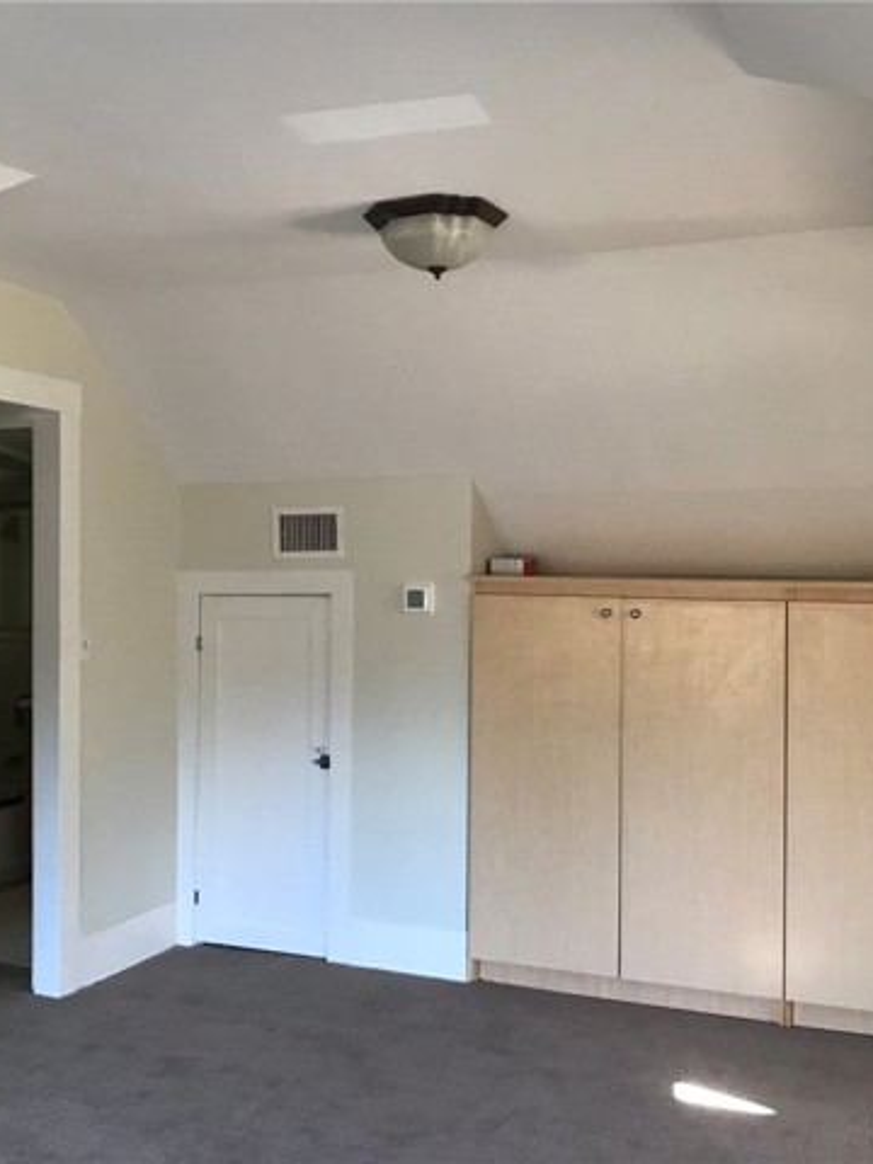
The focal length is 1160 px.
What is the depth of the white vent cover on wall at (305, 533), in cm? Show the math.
Edge pixels: (273, 533), (344, 533)
Physical span ≈ 30.8 cm
Apparent span = 344 − 273 = 71 px
Depth = focal length × physical span / apparent span = 1160 × 30.8 / 71 = 503.2 cm
